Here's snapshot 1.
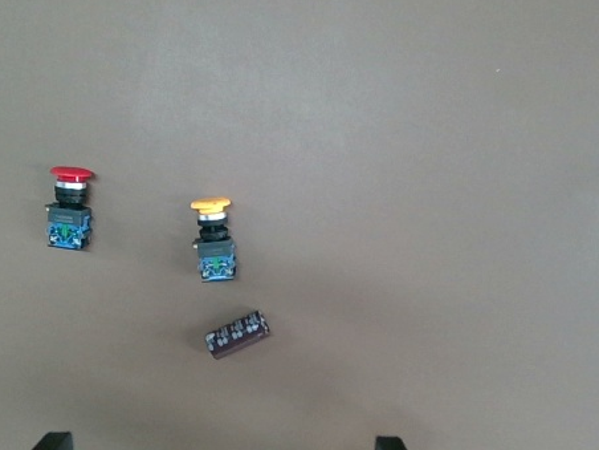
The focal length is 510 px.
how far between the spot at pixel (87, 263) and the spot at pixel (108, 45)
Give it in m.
My estimate is 0.216 m.
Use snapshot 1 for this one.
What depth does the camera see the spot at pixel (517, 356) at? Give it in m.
Depth: 0.556 m.
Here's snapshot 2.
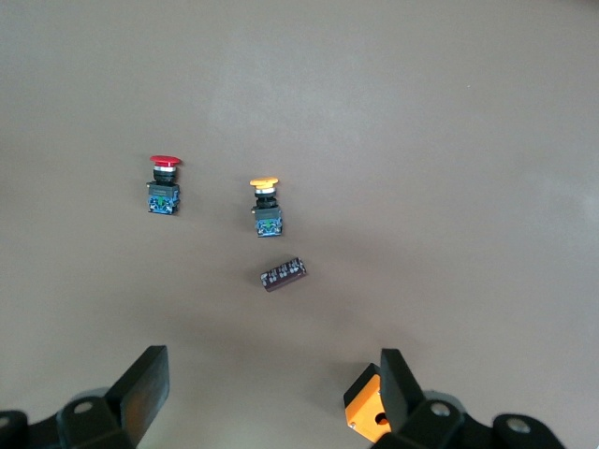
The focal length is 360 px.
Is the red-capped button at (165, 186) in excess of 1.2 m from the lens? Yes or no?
no
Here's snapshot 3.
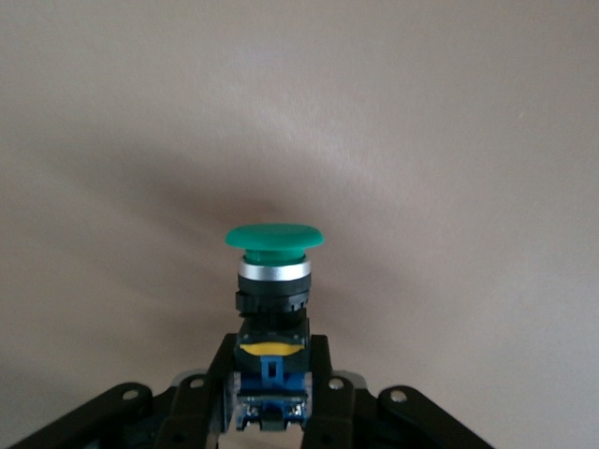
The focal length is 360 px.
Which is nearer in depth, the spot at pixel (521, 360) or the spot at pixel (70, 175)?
The spot at pixel (70, 175), it seems.
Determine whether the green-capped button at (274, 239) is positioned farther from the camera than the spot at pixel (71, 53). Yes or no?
no
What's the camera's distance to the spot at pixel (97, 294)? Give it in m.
It's roughly 0.209 m from the lens.
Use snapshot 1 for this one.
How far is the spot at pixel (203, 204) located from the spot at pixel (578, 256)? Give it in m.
I'd say 0.389 m.
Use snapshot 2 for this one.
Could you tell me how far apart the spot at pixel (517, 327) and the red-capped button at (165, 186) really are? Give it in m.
Straight line: 0.564 m.
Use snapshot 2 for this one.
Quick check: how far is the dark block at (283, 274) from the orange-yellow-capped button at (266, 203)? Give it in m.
It's about 0.104 m.
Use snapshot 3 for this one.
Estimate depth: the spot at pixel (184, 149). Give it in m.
0.198 m or so.
